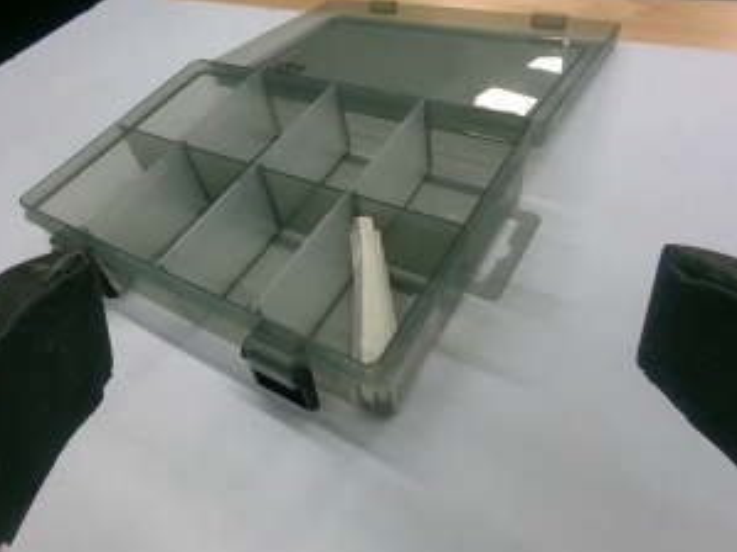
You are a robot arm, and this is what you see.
(1) Estimate, in the real 3D scene, the distance from the point at column 62, row 511 to the thin white strip at column 370, row 284.
Solution: I get 13.7 centimetres.
(2) What depth does the camera see the thin white strip at column 370, row 284 at?
Solution: Roughly 18.9 centimetres from the viewpoint.
(3) Along the viewing direction, how far away is the point at column 309, row 489?
Solution: 18.0 centimetres or so.
(4) What is the true 3D distance from the point at column 735, row 28 to the point at column 218, row 481?
Solution: Roughly 39.3 centimetres in a straight line.
(5) How far from the camera would you say the point at column 735, row 28 is?
Solution: Maybe 34.4 centimetres.
(6) What's the length of the vector from the point at column 309, row 489 to the point at column 686, row 272?
Solution: They're about 13.9 centimetres apart.
(7) Which of these is closer to the viewer: the point at column 686, row 272 or the point at column 348, row 351?
Solution: The point at column 686, row 272.
